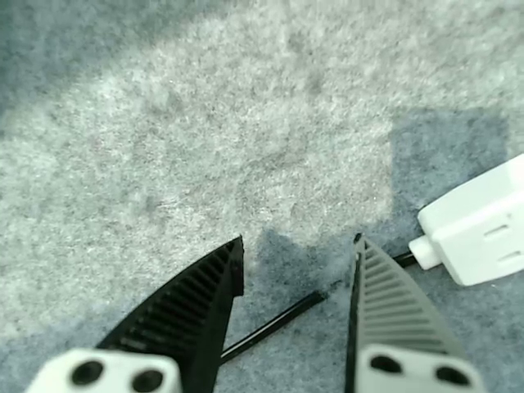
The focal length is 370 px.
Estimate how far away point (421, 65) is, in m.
0.116
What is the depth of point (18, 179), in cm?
13.4
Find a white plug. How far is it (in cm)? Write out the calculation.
Pixel: (483, 233)
Edge pixels: (459, 186), (504, 276)
Size in the image = sqrt((504 - 459)^2 + (276 - 186)^2) = 101 px
Physical size: about 3.3 cm
Depth = focal length * physical size / size in the image = 370 * 3.3 / 101 = 12.1 cm
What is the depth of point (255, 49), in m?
0.115
